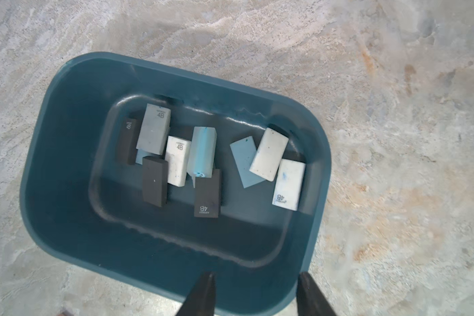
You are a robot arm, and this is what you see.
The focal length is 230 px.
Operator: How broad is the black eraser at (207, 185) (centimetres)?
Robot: 2.5 centimetres wide.
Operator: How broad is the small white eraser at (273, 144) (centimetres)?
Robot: 2.5 centimetres wide.
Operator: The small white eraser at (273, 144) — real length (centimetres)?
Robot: 4.4 centimetres or so.
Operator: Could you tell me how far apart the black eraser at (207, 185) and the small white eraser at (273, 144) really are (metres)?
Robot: ~0.073 metres
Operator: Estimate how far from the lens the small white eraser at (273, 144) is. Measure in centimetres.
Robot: Its depth is about 22.4 centimetres.
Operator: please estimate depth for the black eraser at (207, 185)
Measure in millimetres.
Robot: Its depth is about 222 millimetres.
